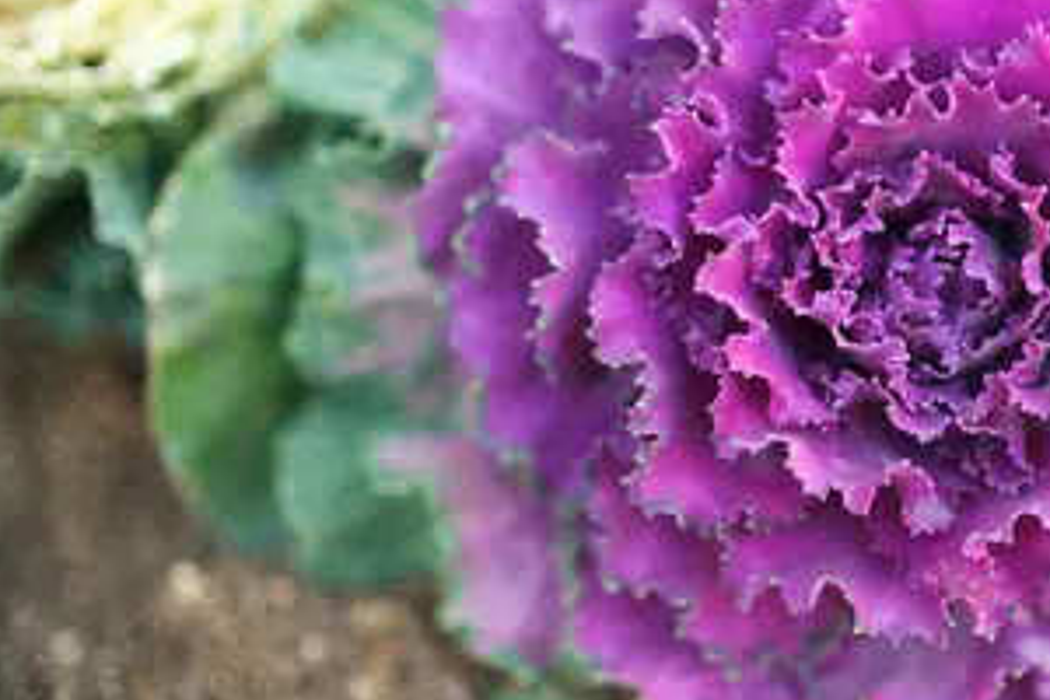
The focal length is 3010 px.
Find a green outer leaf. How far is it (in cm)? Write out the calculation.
Pixel: (225, 320)
Endpoints: (222, 530), (243, 103)
Apparent size = √((243 − 222)² + (530 − 103)²) = 428 px
Physical size ≈ 8.5 cm
Depth = focal length × physical size / apparent size = 3010 × 8.5 / 428 = 59.8 cm
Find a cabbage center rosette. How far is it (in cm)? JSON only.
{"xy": [957, 250], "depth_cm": 48.2}
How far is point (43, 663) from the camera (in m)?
0.607
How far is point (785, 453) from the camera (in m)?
0.486
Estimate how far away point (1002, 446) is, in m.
0.483
